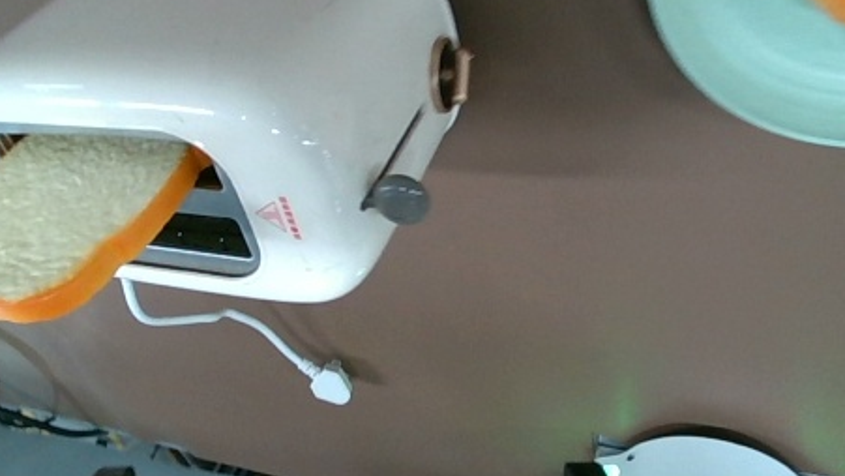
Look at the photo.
From the camera, which is not to the right of the other, the bread slice located at [57, 222] or the toaster button located at [401, 197]?
The bread slice

If the toaster button located at [401, 197] and the cream-white toaster located at [246, 44] were both pushed rightward across the camera's view, which of the cream-white toaster located at [246, 44] or the toaster button located at [401, 197] would be in the lead?
The toaster button

If the wrist rolled 180 degrees so the camera is upside down, would the cream-white toaster located at [246, 44] show up to the right or left of the bread slice located at [57, 222]?
Left

